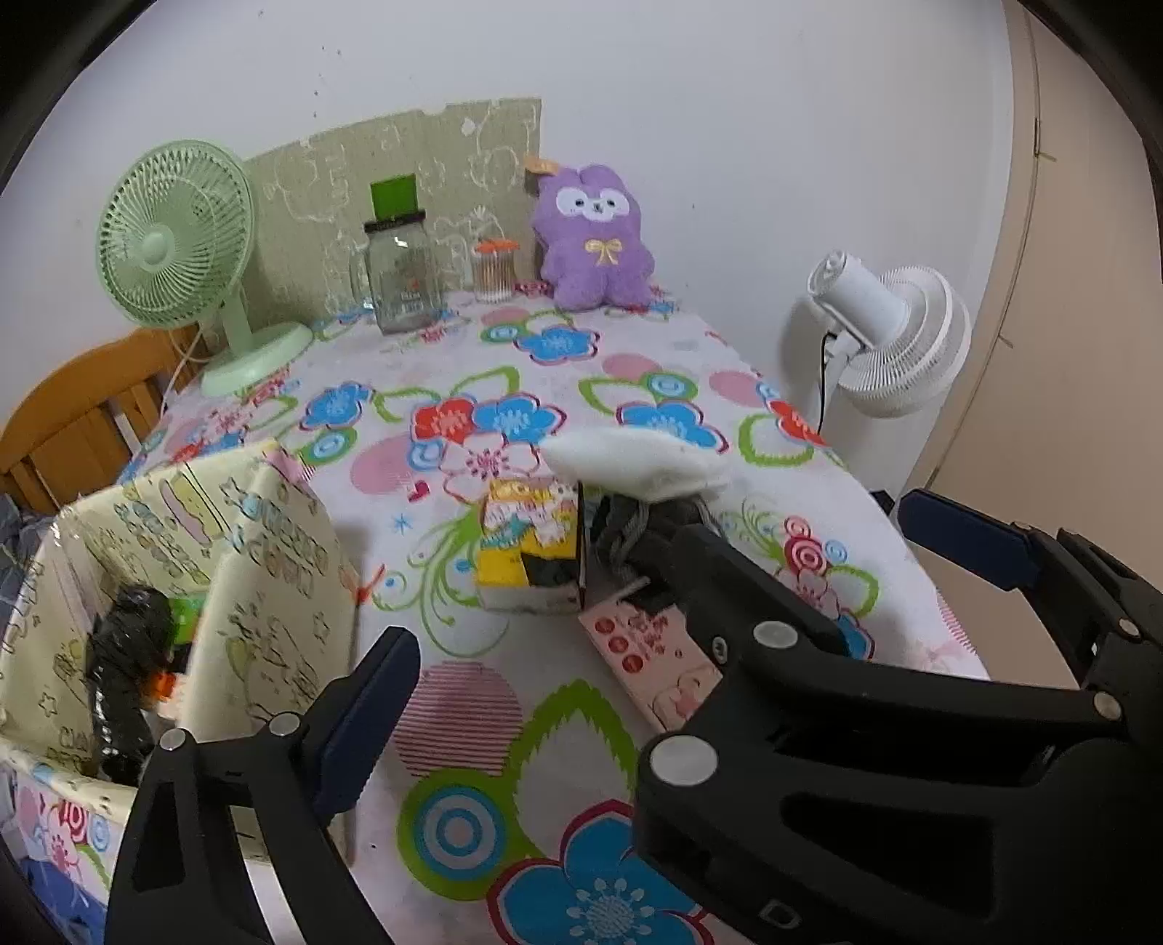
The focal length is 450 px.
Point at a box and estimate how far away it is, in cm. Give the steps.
Pixel: (530, 563)
Edges: (480, 545), (584, 545)
Size in the image = 584 - 480 = 104 px
Physical size ~ 5.0 cm
Depth = focal length * physical size / size in the image = 450 * 5.0 / 104 = 21.6 cm
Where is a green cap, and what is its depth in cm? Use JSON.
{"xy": [393, 198], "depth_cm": 36.6}
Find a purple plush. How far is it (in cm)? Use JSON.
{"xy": [587, 221], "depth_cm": 45.1}
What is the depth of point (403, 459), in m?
0.30
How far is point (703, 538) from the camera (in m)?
0.10
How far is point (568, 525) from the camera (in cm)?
22.1
